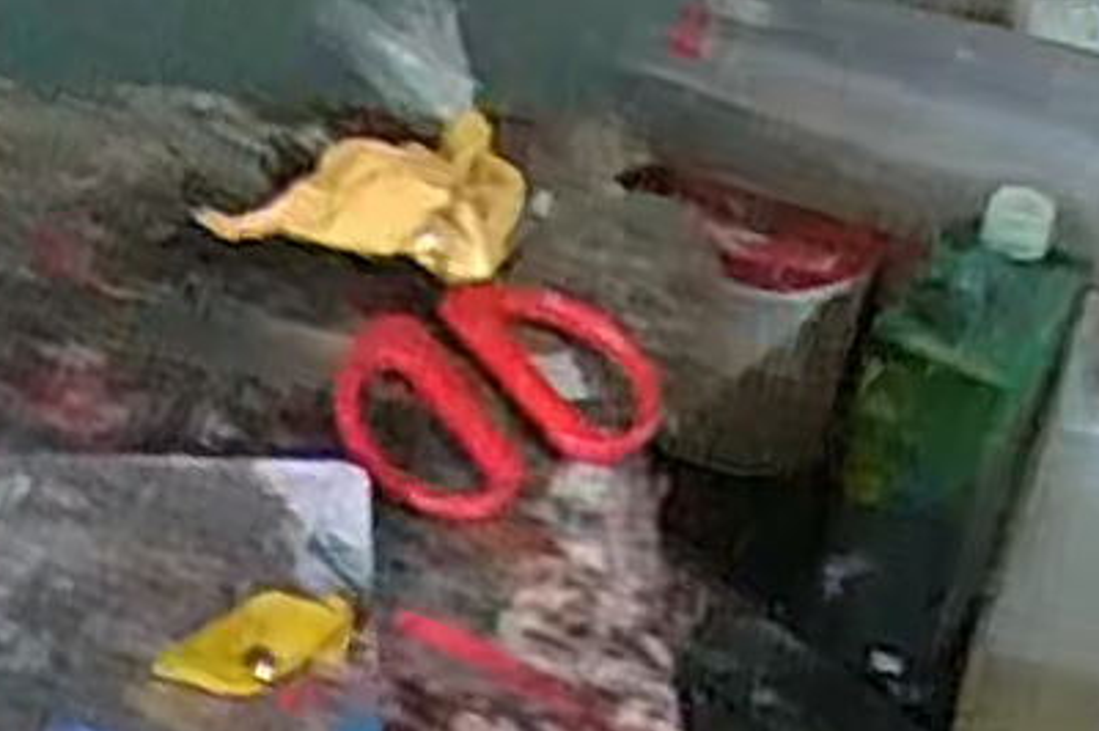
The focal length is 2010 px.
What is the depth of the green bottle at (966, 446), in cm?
84.4
